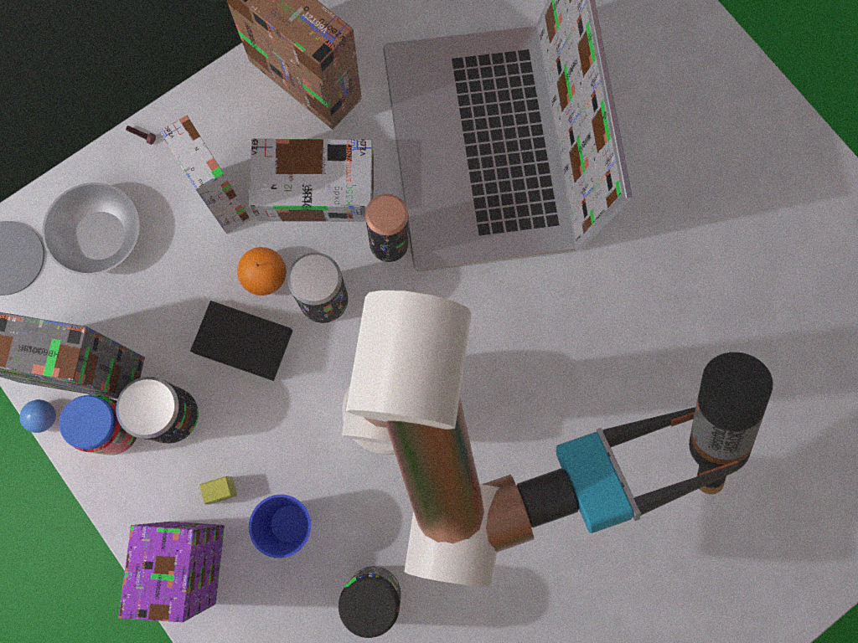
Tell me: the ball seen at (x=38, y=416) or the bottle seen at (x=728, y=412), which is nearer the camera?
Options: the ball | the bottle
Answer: the bottle
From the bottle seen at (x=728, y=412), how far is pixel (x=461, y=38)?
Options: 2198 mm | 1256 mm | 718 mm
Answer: 718 mm
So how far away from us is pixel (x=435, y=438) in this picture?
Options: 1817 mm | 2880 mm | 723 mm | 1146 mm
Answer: 723 mm
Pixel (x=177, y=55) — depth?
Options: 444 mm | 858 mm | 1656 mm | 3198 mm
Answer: 1656 mm
